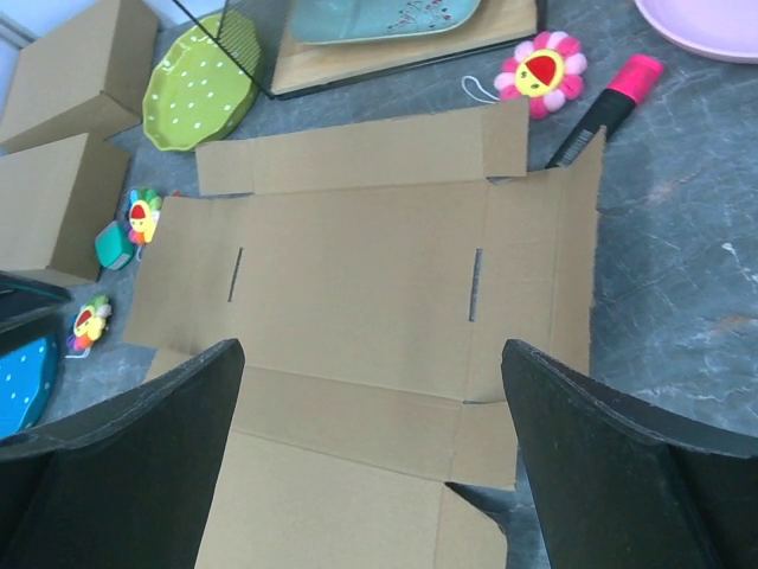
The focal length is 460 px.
Pushing the flower toy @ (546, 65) leftward: does that bring it nearer the image centre?
Yes.
Suppose another picture is butted against this photo's right edge. Is the flower toy nearer that shared border than the opposite edge?
Yes.
